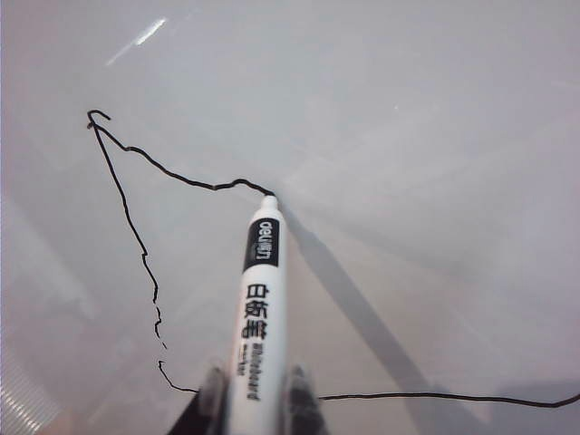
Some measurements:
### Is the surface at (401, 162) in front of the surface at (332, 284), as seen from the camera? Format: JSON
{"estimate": true}

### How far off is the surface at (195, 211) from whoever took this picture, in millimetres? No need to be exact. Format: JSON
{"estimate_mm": 221}

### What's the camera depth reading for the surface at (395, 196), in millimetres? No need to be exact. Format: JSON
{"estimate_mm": 170}

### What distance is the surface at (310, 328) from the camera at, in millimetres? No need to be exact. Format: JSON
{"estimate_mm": 232}

